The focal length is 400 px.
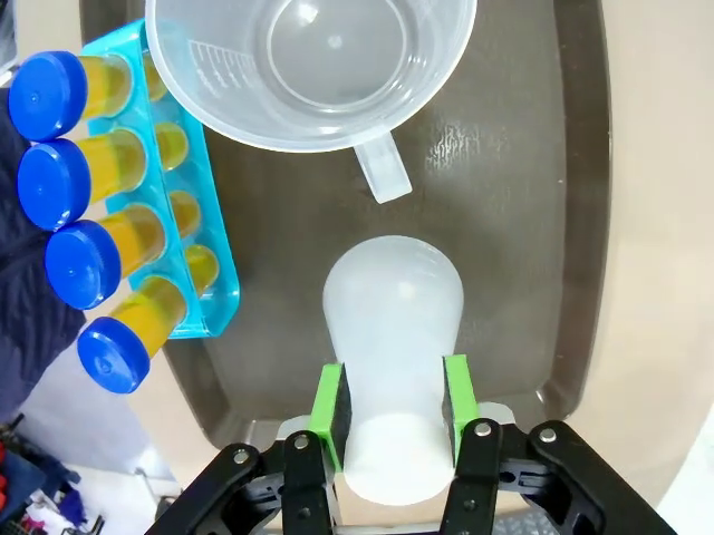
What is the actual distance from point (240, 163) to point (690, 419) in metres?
0.500

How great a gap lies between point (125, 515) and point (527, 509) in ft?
9.147

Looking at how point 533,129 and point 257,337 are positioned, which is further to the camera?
point 257,337

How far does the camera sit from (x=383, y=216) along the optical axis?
23.3 cm

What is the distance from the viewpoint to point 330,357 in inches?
10.88

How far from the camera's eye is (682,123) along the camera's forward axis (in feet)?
0.659

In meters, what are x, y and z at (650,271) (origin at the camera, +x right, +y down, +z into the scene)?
(0.217, -0.002, 0.248)

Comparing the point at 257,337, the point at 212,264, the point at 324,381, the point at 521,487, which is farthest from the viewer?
the point at 257,337

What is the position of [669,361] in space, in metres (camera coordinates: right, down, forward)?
(0.280, 0.079, 0.284)

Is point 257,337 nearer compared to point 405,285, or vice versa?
point 405,285

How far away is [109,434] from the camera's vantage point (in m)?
1.681

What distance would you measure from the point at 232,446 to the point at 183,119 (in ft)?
0.551

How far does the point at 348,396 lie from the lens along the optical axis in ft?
0.449

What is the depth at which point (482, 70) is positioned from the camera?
196mm

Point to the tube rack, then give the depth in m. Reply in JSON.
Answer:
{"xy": [195, 191], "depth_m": 0.209}

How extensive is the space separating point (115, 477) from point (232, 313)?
240.3cm

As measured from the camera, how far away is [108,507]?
6.661 feet

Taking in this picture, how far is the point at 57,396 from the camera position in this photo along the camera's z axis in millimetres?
1598
